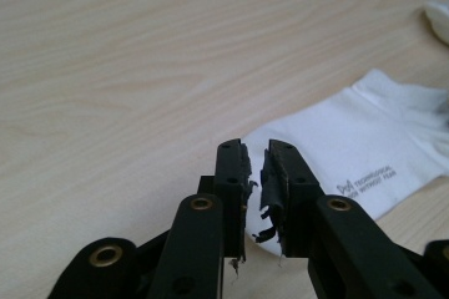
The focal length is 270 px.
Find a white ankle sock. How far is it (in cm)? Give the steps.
Pixel: (367, 143)
Opposite edges: (324, 100), (380, 215)
Span in pixels = √((380 - 324)² + (215 - 100)²) = 128 px
Physical span ≈ 8.6 cm
Distance = focal length × physical span / span in pixels = 270 × 8.6 / 128 = 18.1 cm
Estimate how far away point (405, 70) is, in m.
0.22
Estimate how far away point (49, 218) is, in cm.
13.4
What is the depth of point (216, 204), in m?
0.07
